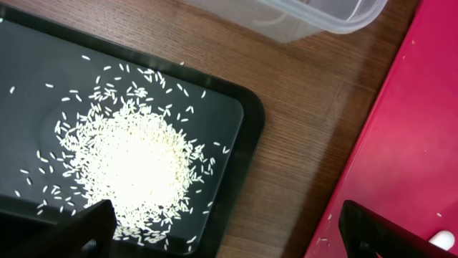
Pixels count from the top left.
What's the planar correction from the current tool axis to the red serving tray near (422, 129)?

19.8cm to the right, 3.0cm down

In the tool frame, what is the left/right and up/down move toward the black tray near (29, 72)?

16.5cm to the left, 3.1cm up

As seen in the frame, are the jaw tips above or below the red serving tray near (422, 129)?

below

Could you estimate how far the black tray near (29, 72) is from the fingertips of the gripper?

20.7cm

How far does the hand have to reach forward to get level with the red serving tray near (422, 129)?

14.1cm

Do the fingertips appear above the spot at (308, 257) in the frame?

yes

